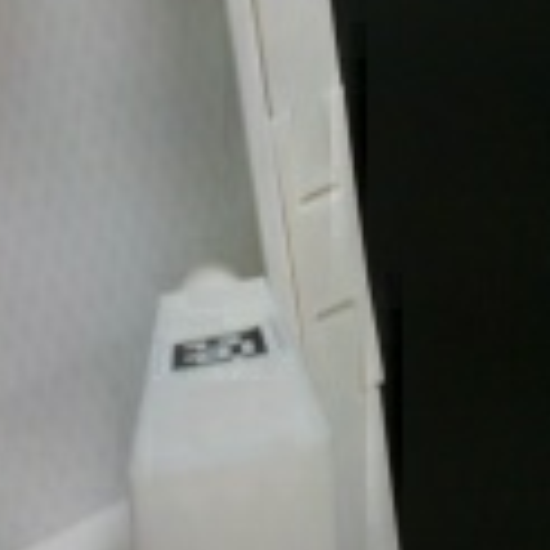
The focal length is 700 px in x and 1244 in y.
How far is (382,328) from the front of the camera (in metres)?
0.240

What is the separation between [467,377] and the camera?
244 mm

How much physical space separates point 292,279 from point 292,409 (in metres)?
0.086

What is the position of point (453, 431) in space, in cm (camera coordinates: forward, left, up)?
(24.5, -6.1, -3.0)

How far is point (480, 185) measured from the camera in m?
0.241

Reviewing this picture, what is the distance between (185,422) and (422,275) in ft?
0.445

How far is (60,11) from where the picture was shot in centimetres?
21.9

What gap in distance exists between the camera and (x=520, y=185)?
0.795ft

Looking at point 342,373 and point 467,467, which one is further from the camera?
point 467,467

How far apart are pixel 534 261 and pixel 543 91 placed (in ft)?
0.105

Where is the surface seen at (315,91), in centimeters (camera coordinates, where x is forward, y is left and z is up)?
(20.3, -1.1, 3.0)

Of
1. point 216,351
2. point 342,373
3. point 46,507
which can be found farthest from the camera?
point 46,507

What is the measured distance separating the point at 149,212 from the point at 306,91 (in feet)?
0.190

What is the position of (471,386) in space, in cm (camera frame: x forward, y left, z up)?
(24.5, -6.6, -2.1)

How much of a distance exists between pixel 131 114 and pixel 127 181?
0.012 m

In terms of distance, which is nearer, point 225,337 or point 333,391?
point 225,337

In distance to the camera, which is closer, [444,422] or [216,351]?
[216,351]

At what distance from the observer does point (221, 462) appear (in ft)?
0.359

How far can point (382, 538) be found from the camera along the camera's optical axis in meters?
0.213

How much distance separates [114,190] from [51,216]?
0.021m

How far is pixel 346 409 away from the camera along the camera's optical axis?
0.210 meters

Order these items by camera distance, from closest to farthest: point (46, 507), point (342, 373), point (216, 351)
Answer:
1. point (216, 351)
2. point (342, 373)
3. point (46, 507)

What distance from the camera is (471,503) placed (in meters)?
0.248
